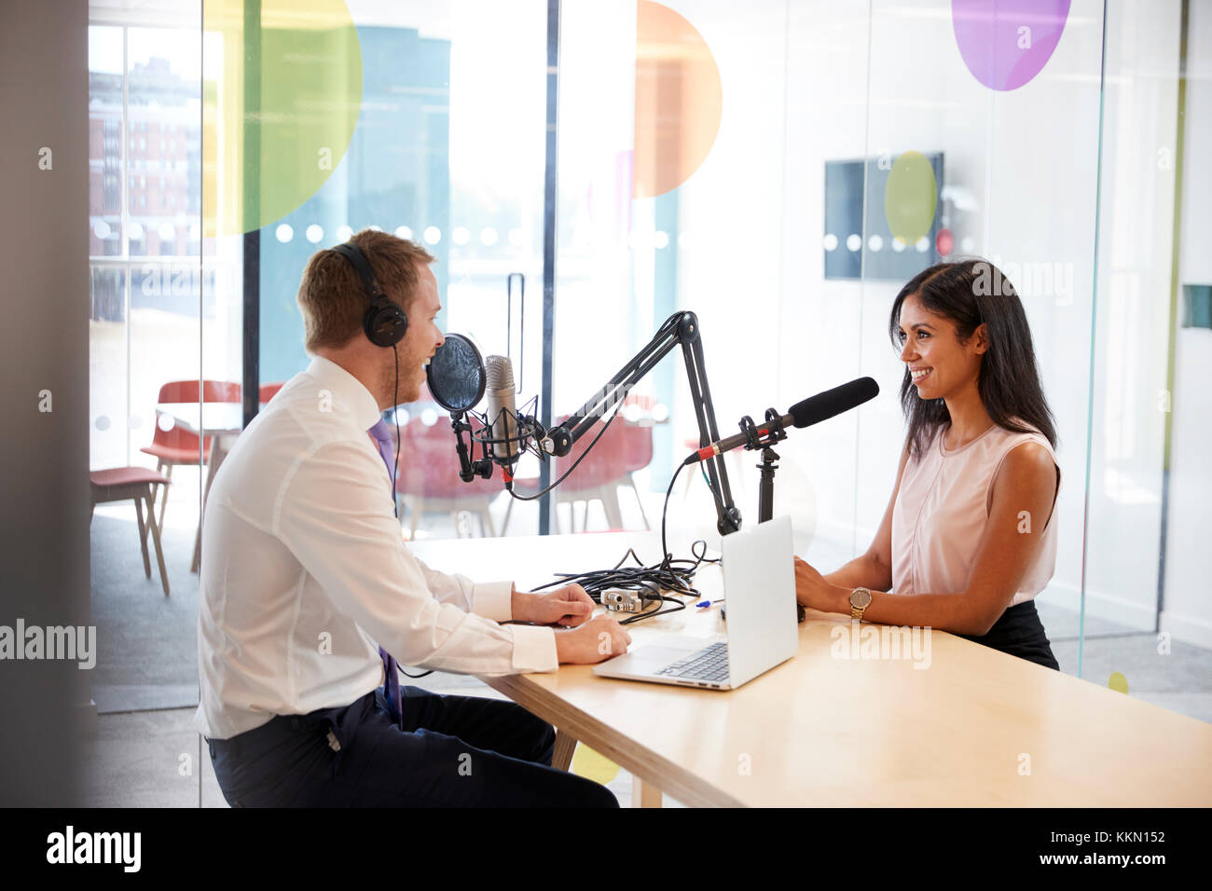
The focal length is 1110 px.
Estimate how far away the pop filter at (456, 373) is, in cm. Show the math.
Opposite edges: (455, 333), (455, 413)
Physical span across the view ≈ 14.3 cm
Apparent span = 413 - 333 = 80 px
Depth = focal length × physical span / apparent span = 1110 × 14.3 / 80 = 198.4 cm
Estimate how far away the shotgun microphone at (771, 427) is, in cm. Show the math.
Opposite edges: (684, 460), (879, 387)
Physical span across the view ≈ 34.9 cm
Apparent span = √((879 - 684)² + (460 - 387)²) = 208 px
Depth = focal length × physical span / apparent span = 1110 × 34.9 / 208 = 186.2 cm
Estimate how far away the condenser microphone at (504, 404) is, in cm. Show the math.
Opposite edges: (497, 354), (505, 467)
Physical span across the view ≈ 20.2 cm
Apparent span = √((505 - 497)² + (467 - 354)²) = 113 px
Depth = focal length × physical span / apparent span = 1110 × 20.2 / 113 = 198.4 cm
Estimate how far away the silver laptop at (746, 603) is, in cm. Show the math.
Opposite edges: (789, 516), (627, 679)
Physical span across the view ≈ 34.0 cm
Apparent span = √((789 - 627)² + (679 - 516)²) = 230 px
Depth = focal length × physical span / apparent span = 1110 × 34.0 / 230 = 164.1 cm
